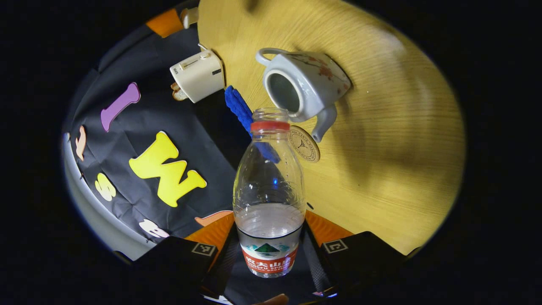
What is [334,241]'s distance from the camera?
6.3 cm

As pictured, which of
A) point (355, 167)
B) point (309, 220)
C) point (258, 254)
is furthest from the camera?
point (355, 167)

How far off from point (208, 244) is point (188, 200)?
0.640 m

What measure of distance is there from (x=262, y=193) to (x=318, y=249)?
59mm

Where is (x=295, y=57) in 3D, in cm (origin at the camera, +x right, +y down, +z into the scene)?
(1.9, -8.0, 7.3)

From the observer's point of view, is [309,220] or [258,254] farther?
[309,220]

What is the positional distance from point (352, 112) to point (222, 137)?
19.15 inches

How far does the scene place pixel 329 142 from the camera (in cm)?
21.1

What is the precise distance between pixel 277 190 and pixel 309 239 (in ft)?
0.164

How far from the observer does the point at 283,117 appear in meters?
0.095

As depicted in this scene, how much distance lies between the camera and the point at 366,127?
130 mm

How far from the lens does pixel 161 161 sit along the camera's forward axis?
0.459 m

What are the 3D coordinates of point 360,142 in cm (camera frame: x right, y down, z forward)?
(12.2, -1.7, 15.3)

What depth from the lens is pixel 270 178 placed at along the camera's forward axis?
0.087 m

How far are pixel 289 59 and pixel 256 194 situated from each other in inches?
4.36

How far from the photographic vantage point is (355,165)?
0.606 feet

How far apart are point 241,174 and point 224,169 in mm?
496

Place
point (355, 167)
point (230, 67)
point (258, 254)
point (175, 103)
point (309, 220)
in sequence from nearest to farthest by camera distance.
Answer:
1. point (258, 254)
2. point (309, 220)
3. point (355, 167)
4. point (230, 67)
5. point (175, 103)

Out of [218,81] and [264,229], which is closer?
[264,229]

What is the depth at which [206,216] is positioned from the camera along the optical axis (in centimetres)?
59.1

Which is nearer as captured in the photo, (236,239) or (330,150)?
(236,239)

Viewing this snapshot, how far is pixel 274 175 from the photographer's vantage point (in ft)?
0.287

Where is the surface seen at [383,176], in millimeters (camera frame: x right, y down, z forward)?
(162, 37, 139)
